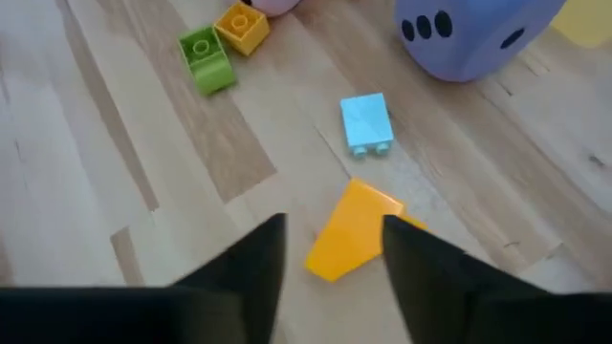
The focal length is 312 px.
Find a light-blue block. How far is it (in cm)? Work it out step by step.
Position in the image: (366, 122)
Edge pixels: (361, 96), (372, 152)
Apparent size = √((372 − 361)² + (152 − 96)²) = 57 px
Physical size ≈ 4.4 cm
Distance from the camera = focal length × physical size / apparent size = 312 × 4.4 / 57 = 24.1 cm
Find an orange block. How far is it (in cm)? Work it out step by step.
Position in the image: (356, 238)
Edge pixels: (349, 272), (393, 196)
Apparent size = √((393 − 349)² + (272 − 196)²) = 88 px
Physical size ≈ 5.1 cm
Distance from the camera = focal length × physical size / apparent size = 312 × 5.1 / 88 = 18.1 cm
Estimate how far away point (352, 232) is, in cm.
18.3
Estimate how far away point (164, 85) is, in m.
0.27
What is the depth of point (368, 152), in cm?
23.2
